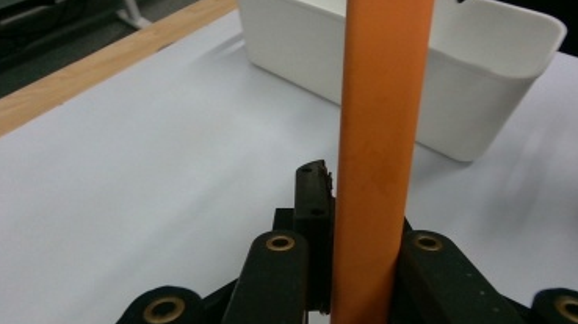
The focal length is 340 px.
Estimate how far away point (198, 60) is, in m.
0.391
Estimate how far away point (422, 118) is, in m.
0.282
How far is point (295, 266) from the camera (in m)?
0.068
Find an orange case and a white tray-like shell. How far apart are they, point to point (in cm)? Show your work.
Orange case: pixel (378, 171), depth ≈ 6.5 cm
White tray-like shell: pixel (440, 77), depth ≈ 24.5 cm
Gap in the image plane ≈ 11.2 cm
Depth gap = 24.5 − 6.5 = 18.0 cm
Distance = √(gap in the image plane² + depth gap²) = √(11.2² + 18.0²) = 21.2 cm
